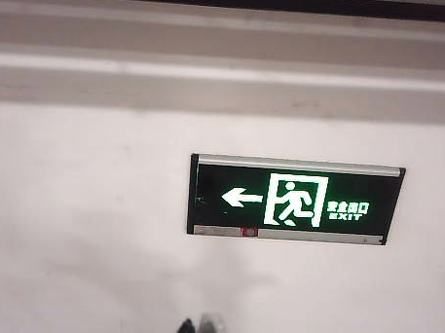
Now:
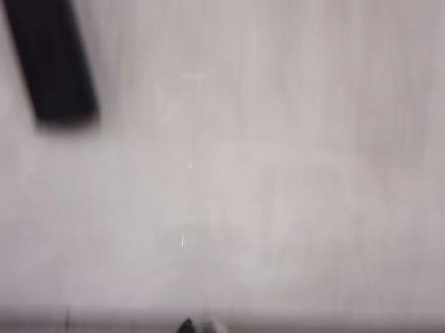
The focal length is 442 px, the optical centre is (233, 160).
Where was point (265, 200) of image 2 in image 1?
out of view
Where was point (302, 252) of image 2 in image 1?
out of view
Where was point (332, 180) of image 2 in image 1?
out of view
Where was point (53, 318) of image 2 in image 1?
out of view
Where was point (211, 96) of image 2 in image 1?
out of view
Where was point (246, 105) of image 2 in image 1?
out of view
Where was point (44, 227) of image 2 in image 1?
out of view
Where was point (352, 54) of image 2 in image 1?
out of view
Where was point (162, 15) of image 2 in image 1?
out of view
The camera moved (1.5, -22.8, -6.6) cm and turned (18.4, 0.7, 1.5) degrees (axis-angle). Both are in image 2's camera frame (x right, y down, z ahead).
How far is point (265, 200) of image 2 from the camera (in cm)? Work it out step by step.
In image 1: out of view, so can't triangulate
Estimated depth ≈ 41.9 cm
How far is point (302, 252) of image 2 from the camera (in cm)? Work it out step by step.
In image 1: out of view, so can't triangulate
Estimated depth ≈ 43.0 cm
